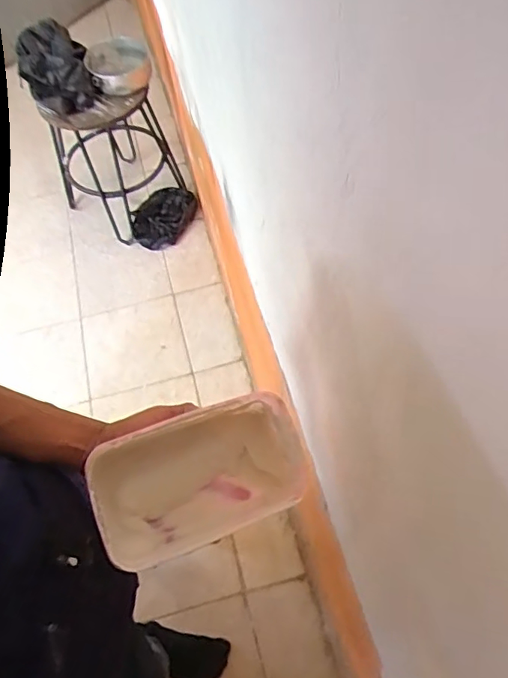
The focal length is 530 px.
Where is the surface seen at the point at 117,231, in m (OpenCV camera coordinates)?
(-0.481, -0.378, 1.859)

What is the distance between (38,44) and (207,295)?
2.872 feet

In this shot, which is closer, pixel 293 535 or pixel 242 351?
pixel 293 535

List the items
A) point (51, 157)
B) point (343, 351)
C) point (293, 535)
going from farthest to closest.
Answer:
point (51, 157) > point (293, 535) > point (343, 351)

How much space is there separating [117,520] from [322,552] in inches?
31.97

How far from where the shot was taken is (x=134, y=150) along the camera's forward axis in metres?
2.058

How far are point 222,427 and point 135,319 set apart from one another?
3.976 feet

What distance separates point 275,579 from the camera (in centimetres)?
130.4

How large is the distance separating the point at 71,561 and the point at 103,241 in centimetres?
163.7

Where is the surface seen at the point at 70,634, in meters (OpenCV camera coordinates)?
(-0.155, 0.248, 0.445)

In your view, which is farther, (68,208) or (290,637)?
(68,208)

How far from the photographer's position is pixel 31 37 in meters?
1.496

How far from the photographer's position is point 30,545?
1.532 feet

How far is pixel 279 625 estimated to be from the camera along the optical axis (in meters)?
1.244

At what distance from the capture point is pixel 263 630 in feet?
4.082

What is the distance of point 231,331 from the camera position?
1.626m

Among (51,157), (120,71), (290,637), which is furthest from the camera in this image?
(51,157)

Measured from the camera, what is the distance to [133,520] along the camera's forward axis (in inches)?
19.36

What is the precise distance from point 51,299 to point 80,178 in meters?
0.428

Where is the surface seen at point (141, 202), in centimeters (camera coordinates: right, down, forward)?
(-40.4, -49.3, 190.8)

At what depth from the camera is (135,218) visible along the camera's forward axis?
1845mm

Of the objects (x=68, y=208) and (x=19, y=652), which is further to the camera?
(x=68, y=208)

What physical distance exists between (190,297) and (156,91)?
1.117m
